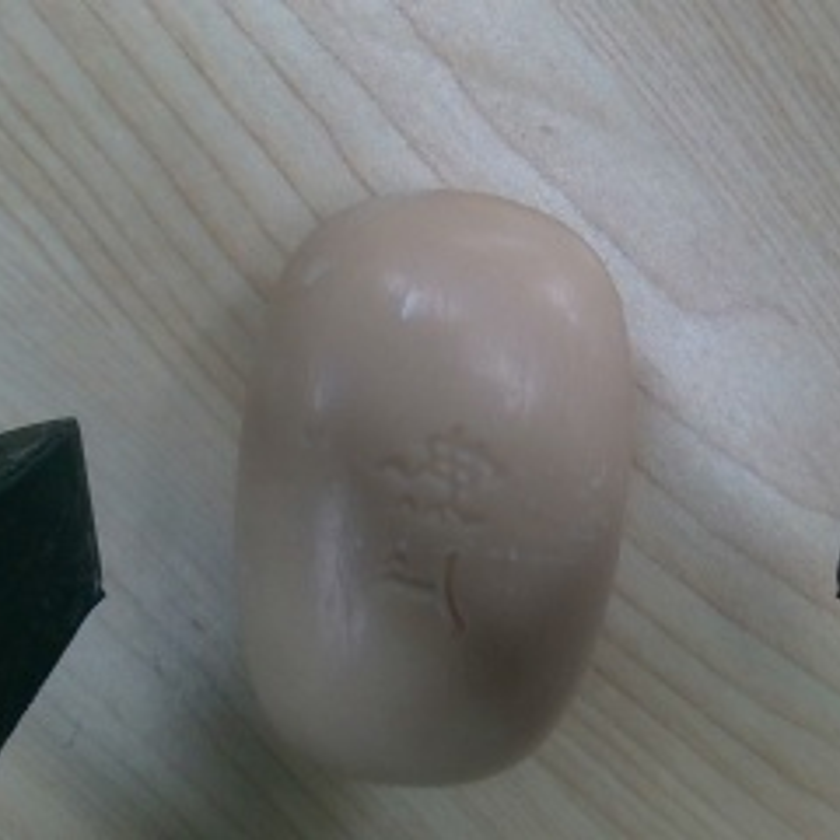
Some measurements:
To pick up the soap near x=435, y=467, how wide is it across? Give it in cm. 5.5
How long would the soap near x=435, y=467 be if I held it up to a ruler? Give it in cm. 8.8
